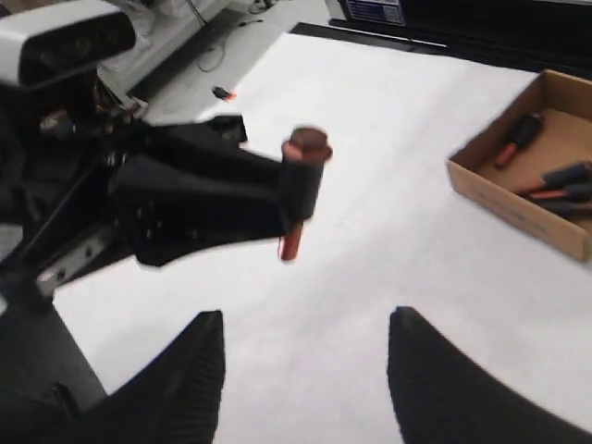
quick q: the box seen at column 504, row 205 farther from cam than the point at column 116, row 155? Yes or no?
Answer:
Yes
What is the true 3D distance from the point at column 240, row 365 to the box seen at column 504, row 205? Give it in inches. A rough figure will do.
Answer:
12 in
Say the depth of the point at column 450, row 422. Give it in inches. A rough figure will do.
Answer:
3 in
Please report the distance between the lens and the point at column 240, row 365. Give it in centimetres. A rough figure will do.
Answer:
49 cm
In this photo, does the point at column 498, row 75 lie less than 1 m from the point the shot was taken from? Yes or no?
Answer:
Yes
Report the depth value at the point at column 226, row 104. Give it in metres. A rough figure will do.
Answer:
0.80 m
